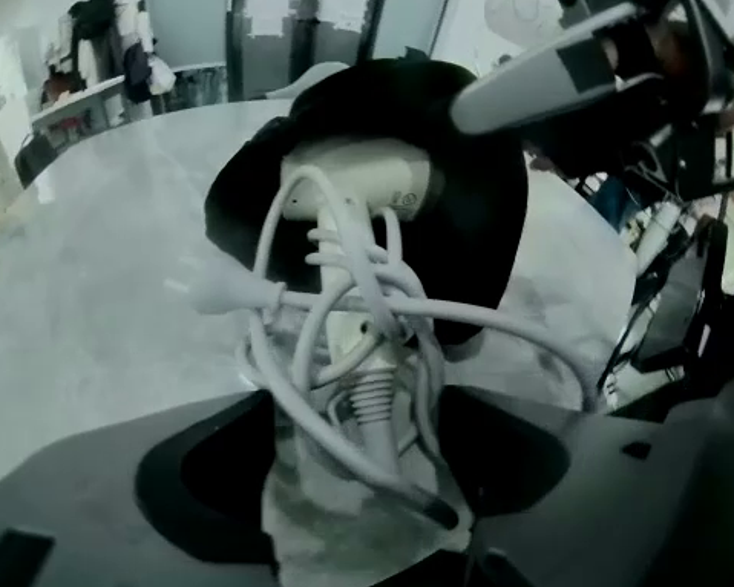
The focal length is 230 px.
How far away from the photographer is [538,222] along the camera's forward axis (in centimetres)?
27.7

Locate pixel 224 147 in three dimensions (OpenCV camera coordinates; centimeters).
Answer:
(-17.2, -17.6, 22.2)

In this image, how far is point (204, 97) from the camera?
1775 millimetres

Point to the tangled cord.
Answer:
[319,287]

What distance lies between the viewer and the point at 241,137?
24.5 centimetres

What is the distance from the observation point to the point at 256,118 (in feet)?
0.974

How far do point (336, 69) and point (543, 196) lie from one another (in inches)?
41.71

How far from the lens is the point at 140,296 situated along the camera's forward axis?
4.21 inches

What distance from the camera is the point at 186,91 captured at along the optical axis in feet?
5.309

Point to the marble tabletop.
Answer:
(89, 284)

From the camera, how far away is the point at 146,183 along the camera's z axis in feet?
0.529

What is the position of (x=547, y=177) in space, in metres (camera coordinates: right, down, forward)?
(0.474, -0.294, 0.476)

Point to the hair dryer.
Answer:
[357, 183]

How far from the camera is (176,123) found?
0.833ft
